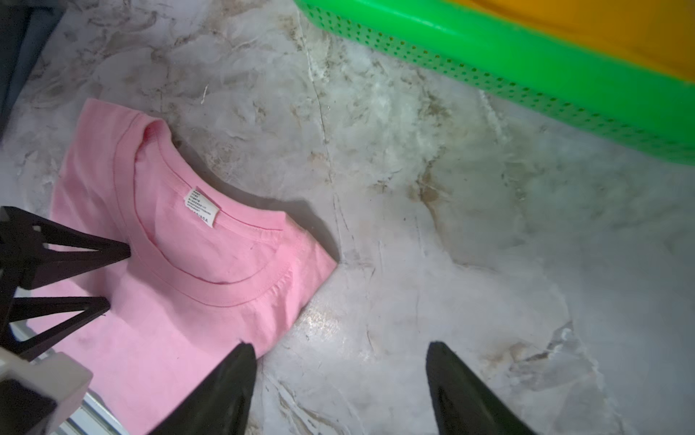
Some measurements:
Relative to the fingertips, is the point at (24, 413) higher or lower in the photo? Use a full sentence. In the photo, the point at (24, 413) appears lower than the fingertips.
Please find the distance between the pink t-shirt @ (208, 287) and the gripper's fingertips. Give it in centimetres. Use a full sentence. Measured at the fingertips, my distance to the pink t-shirt @ (208, 287) is 16.7 centimetres.
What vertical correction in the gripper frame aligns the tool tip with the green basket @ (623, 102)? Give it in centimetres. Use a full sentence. For the arm to point straight at the green basket @ (623, 102), its up/down shift in the gripper's frame is 8.3 centimetres up.
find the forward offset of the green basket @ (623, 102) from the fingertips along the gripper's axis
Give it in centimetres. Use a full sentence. Projected onto the approach axis, the distance from the fingertips to the green basket @ (623, 102) comes to 3.2 centimetres.
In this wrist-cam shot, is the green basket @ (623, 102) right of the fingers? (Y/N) Y
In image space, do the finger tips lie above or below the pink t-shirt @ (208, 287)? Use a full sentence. In the photo, the finger tips are below the pink t-shirt @ (208, 287).
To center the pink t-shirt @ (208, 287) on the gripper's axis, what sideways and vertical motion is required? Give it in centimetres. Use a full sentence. Aligning the claw with the pink t-shirt @ (208, 287) in the gripper's own frame takes 11.9 centimetres left and 5.9 centimetres down.
